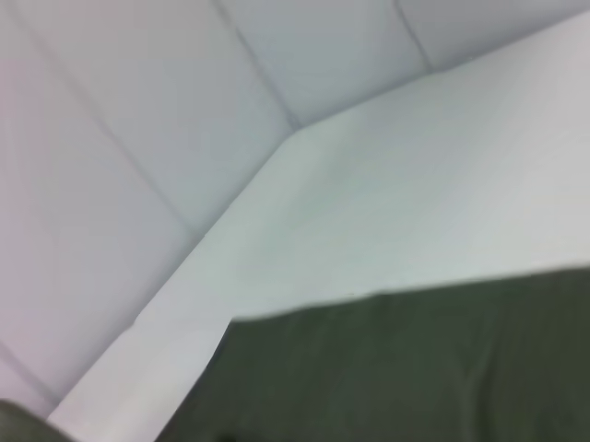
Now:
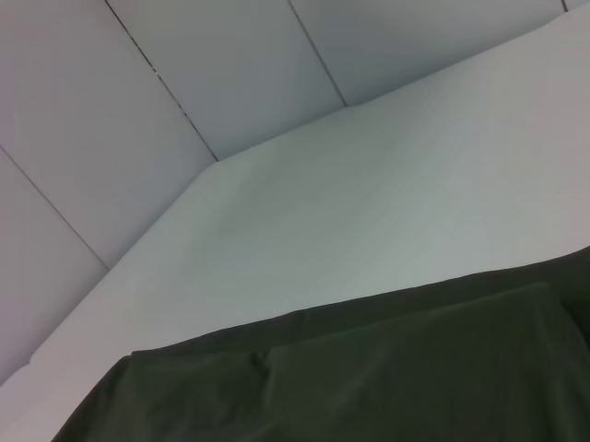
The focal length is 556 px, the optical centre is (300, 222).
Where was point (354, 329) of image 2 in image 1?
[446, 306]
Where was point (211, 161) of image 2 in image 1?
[294, 129]
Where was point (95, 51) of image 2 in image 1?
[185, 25]
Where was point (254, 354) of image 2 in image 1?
[349, 324]
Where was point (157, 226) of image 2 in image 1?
[245, 192]
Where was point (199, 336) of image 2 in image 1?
[295, 304]
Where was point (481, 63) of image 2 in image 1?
[577, 26]
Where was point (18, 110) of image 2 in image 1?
[120, 87]
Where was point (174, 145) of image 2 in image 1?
[259, 113]
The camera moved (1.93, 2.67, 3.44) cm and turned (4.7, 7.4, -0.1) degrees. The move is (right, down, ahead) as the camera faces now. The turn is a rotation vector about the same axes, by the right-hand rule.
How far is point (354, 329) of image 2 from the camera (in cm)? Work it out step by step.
Match in image 1: (446, 306)
Lens distortion: small
Without the rotation = (446, 306) rotated by (-4.7, -7.4, 0.1) degrees = (373, 351)
Shift in y = 351 − 329 = 22 px
Pixels from centre = 351 − 222 = 129 px
Depth = (focal length × move down − pixels from centre × move ahead) / shift = (556 × 2.67 − 129 × 3.44) / 22 = (1484.52 − 443.76) / 22 = 1040.76 / 22 = 47.3 cm
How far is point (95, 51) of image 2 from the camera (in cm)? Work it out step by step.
Match in image 1: (185, 25)
Lens distortion: small
Without the rotation = (185, 25) rotated by (-4.7, -7.4, 0.1) degrees = (112, 69)
Shift in y = 69 − 51 = 18 px
Pixels from centre = 69 − 222 = -153 px
Depth = (focal length × move down − pixels from centre × move ahead) / shift = (556 × 2.67 − (-153) × 3.44) / 18 = (1484.52 − (-526.32)) / 18 = 2010.84 / 18 = 111.7 cm
